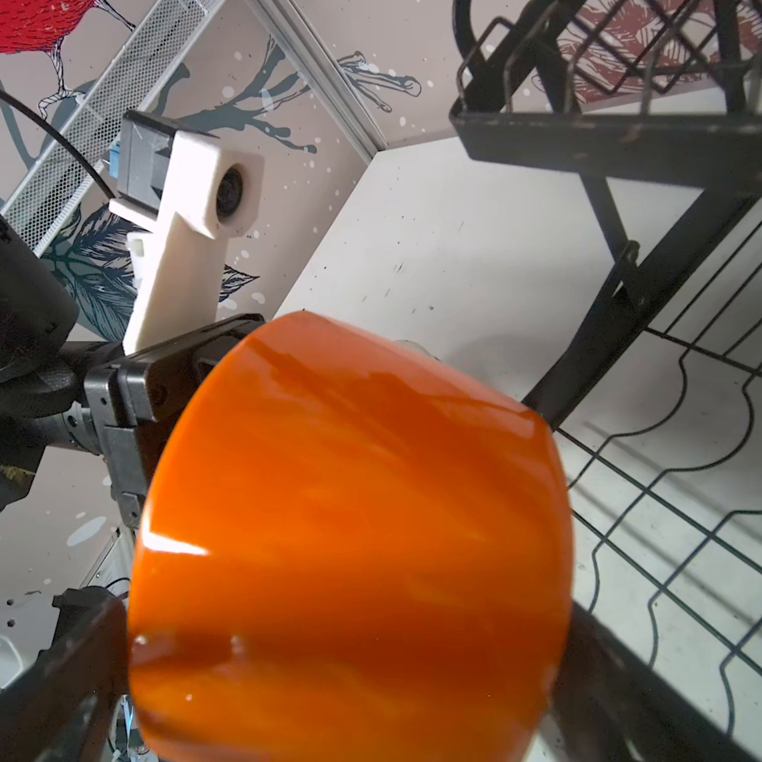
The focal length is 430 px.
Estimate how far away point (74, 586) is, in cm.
74.0
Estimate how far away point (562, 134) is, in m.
0.122
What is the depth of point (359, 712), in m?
0.074
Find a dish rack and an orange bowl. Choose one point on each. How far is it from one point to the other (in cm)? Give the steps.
Dish rack: at (742, 398), depth ≈ 24.6 cm
Orange bowl: at (352, 578), depth ≈ 7.4 cm
Gap in the image plane ≈ 23.0 cm
Depth gap = 24.6 - 7.4 = 17.2 cm
Distance = sqrt(gap in the image plane^2 + depth gap^2) = sqrt(23.0^2 + 17.2^2) = 28.7 cm
